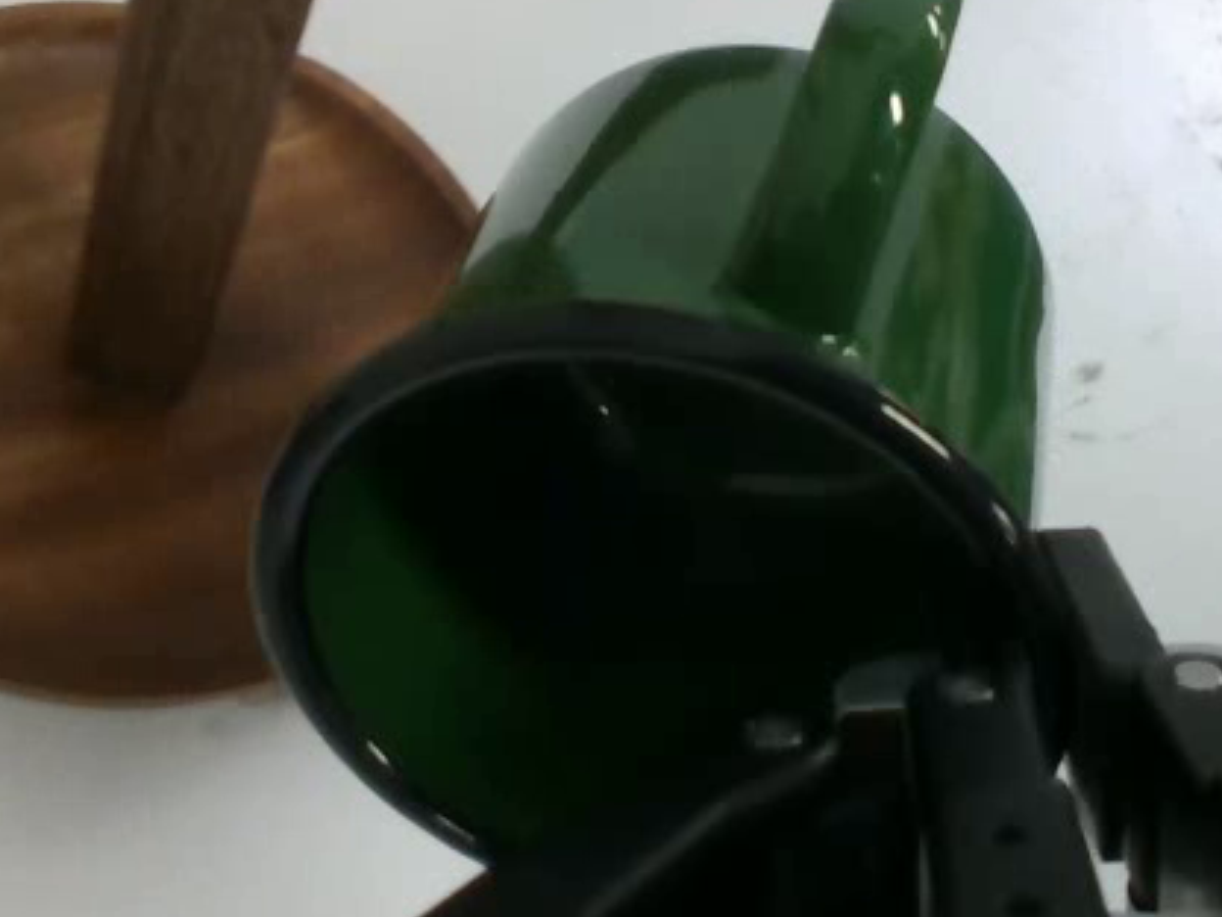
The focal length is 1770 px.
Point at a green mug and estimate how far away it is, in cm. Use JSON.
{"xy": [694, 462], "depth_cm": 24.2}
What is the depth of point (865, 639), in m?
0.229
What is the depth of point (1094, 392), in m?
0.447
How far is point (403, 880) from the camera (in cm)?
31.9
